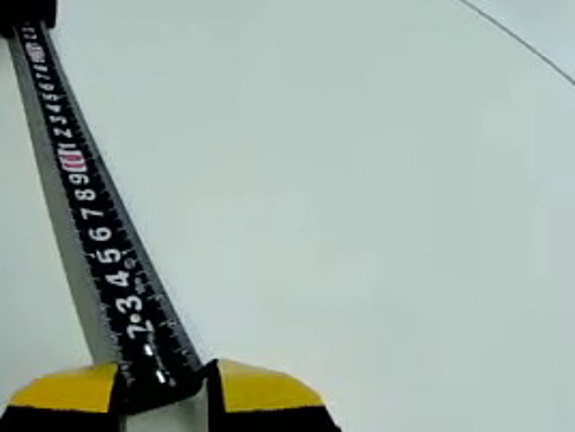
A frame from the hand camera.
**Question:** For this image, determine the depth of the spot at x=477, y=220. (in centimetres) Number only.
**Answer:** 21.5

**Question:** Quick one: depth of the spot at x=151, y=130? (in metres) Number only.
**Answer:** 0.207

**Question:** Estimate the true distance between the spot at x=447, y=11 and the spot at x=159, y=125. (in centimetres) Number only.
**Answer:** 31.5

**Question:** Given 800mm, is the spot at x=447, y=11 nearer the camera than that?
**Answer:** Yes.

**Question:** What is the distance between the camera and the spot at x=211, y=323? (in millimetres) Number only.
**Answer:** 155

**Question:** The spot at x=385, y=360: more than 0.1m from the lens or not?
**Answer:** Yes.

